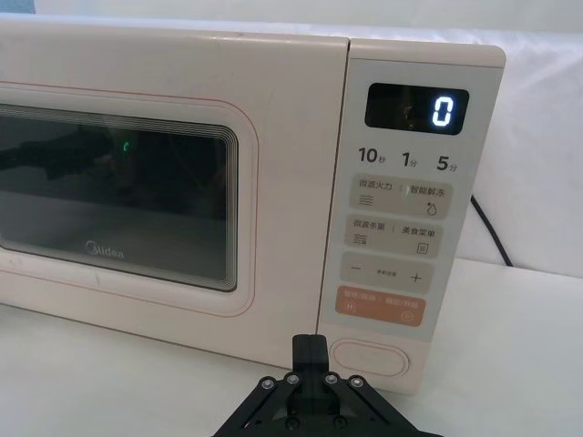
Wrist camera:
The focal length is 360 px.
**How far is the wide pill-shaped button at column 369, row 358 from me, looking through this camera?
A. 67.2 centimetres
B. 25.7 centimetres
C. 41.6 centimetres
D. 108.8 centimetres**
B

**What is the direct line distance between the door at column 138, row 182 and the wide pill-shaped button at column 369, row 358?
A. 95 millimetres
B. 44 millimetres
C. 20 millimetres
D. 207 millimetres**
D

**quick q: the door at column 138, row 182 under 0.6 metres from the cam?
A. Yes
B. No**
A

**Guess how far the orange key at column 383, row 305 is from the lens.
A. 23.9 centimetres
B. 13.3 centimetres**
A

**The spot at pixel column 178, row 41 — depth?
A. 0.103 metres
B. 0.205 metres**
B

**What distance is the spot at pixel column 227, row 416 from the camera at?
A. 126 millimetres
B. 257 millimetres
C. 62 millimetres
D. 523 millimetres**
B

